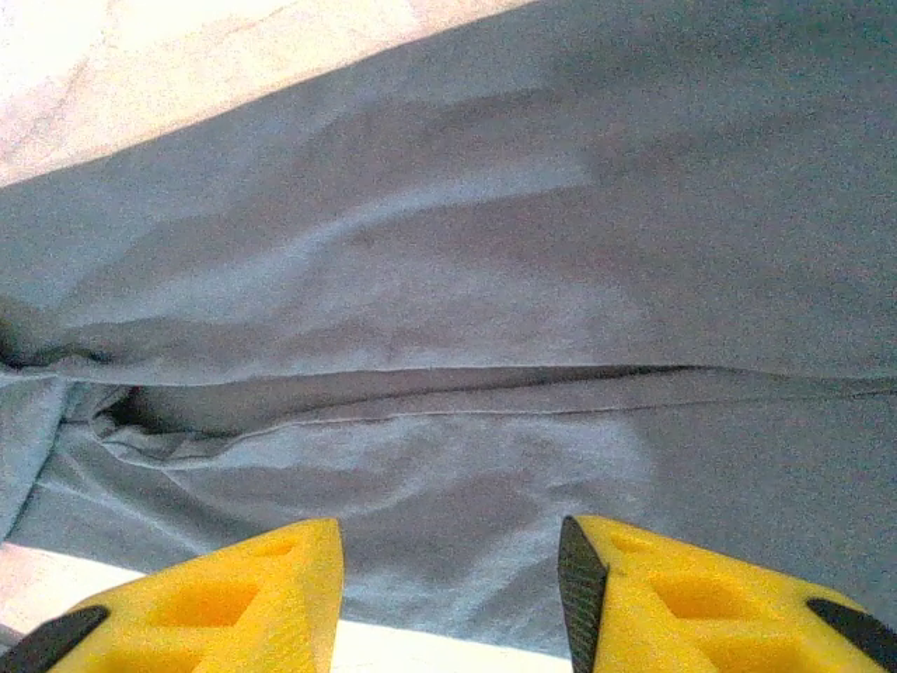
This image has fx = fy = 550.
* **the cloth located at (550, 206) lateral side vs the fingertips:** right
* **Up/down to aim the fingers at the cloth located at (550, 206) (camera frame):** up
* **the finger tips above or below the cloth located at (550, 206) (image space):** below
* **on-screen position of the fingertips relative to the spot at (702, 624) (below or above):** above
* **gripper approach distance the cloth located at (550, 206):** 0.118 meters
